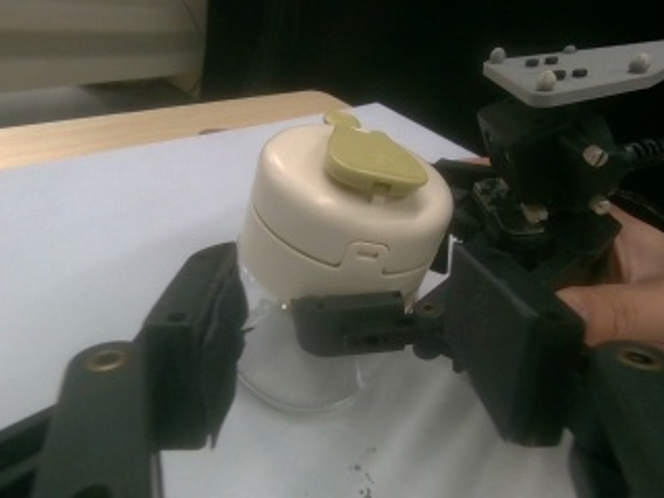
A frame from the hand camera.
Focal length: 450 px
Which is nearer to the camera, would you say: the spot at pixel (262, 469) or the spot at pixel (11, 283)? The spot at pixel (262, 469).
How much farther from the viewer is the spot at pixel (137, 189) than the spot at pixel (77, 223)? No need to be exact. Approx. 4cm.
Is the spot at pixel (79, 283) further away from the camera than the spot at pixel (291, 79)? Nope.
